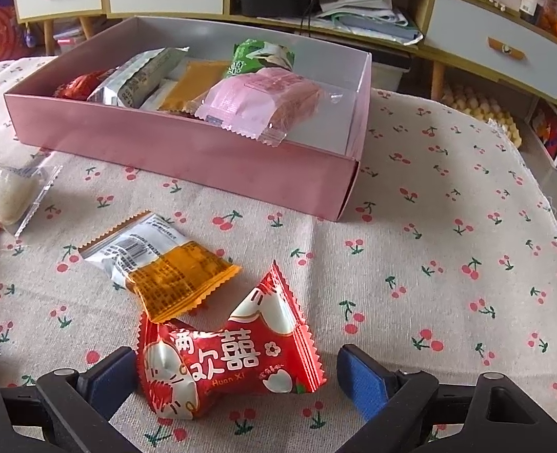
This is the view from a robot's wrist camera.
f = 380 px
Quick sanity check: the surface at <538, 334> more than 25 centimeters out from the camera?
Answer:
No.
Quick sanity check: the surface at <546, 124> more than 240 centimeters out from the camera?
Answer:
No.
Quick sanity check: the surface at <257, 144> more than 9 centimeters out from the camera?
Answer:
Yes.
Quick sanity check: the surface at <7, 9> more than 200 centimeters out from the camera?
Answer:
No.
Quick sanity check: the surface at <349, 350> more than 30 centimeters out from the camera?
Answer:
No.
